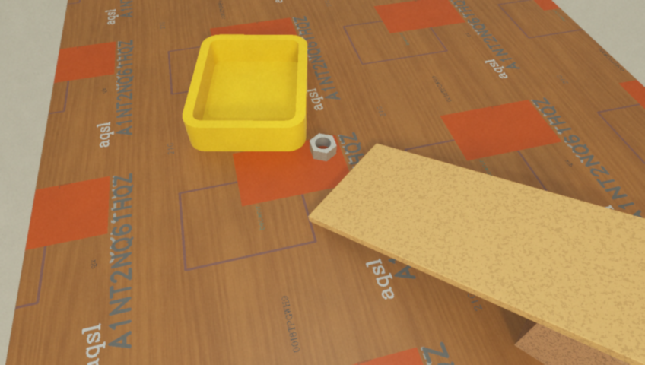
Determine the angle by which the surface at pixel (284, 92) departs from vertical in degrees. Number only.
90
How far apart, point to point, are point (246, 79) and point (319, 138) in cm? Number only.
10.7
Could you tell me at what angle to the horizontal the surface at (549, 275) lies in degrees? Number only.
17
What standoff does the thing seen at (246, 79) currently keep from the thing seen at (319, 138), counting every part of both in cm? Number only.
0.7
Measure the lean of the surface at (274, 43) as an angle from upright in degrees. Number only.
2
